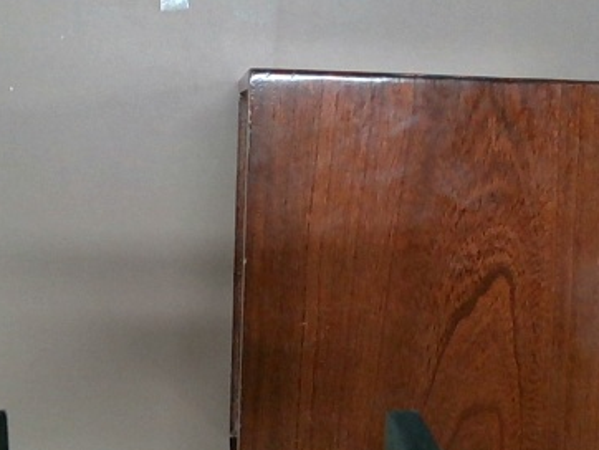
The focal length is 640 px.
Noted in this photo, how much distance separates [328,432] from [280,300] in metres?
0.091

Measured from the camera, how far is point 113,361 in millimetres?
597

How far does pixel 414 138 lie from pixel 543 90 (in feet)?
0.270

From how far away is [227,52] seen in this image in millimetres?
561

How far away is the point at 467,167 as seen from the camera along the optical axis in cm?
39.1

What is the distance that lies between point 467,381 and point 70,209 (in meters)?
0.364

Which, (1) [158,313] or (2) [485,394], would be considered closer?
(2) [485,394]

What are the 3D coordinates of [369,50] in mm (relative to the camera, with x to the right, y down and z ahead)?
(62, -158, 578)

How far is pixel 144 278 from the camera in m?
0.587

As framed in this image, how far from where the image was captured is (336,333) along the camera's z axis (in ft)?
1.307

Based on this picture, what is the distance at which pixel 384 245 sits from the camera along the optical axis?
392mm

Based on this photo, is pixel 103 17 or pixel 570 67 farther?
pixel 570 67

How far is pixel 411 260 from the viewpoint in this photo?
1.300 ft

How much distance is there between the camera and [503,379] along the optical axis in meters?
0.419

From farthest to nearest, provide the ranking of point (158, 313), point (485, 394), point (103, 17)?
1. point (158, 313)
2. point (103, 17)
3. point (485, 394)

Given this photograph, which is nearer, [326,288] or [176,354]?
[326,288]

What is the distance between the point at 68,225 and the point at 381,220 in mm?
315

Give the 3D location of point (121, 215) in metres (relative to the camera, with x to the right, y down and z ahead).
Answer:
(-0.163, -0.008, 0.574)

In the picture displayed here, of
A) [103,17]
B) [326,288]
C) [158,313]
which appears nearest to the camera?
[326,288]

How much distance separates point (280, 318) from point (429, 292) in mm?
92

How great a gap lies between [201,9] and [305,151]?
247 mm

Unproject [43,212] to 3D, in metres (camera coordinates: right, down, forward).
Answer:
(-0.233, -0.011, 0.564)

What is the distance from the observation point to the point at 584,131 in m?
0.397
